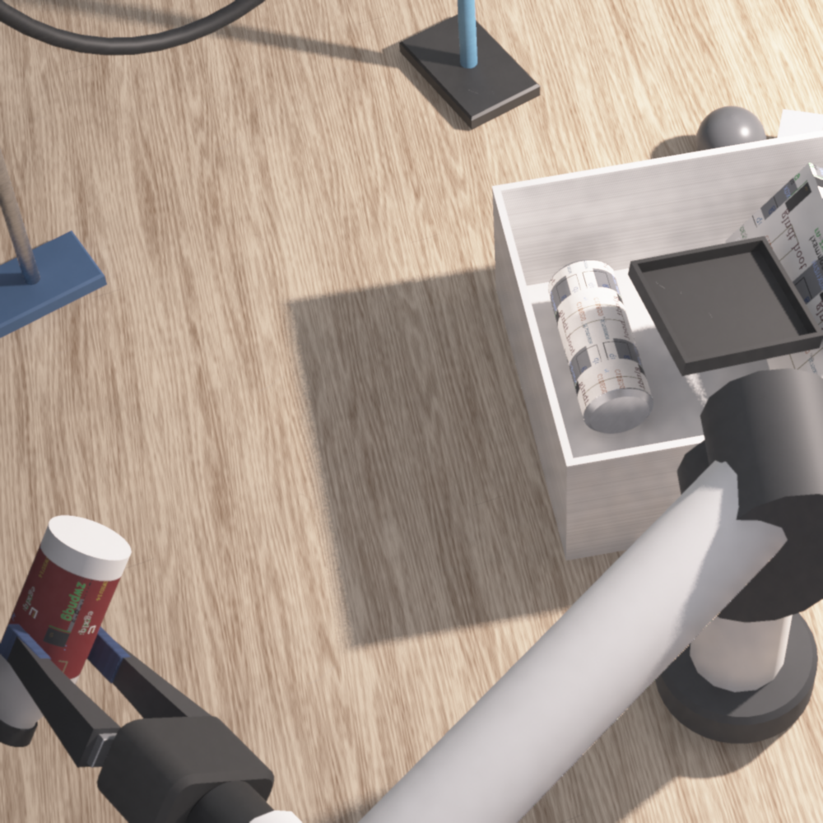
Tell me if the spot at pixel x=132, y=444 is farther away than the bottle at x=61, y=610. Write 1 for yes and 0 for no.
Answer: 1
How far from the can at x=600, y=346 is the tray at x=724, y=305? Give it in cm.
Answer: 10 centimetres
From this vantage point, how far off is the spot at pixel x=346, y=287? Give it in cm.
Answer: 167 centimetres
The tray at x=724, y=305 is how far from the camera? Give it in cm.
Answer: 152 centimetres
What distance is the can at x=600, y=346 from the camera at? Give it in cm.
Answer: 155 centimetres
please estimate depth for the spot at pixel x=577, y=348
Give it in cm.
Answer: 157 centimetres
